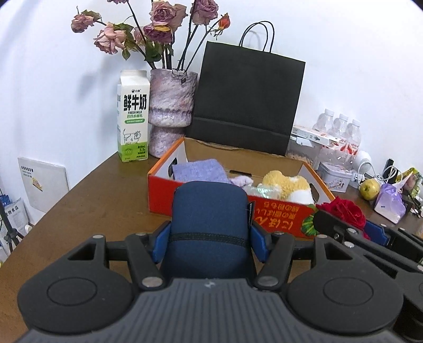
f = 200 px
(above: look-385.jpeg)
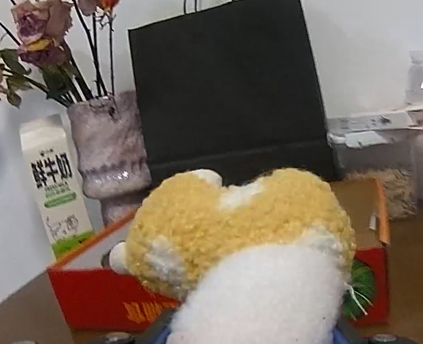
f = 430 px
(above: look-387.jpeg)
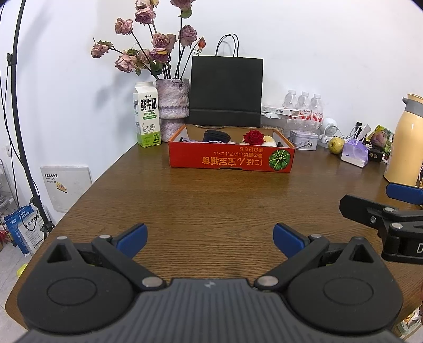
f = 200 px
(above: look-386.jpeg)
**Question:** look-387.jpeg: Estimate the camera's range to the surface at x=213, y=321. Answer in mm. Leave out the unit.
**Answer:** 111

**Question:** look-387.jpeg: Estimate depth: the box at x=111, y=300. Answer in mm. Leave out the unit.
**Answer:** 393

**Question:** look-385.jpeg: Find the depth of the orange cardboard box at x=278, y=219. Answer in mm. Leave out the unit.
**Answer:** 299

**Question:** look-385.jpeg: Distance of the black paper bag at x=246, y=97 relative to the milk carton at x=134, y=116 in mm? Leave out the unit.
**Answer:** 278

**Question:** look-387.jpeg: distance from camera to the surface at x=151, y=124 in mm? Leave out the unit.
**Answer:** 611

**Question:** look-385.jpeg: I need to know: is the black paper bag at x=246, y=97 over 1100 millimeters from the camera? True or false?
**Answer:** False.

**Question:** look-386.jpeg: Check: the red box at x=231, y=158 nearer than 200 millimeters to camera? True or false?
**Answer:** False.

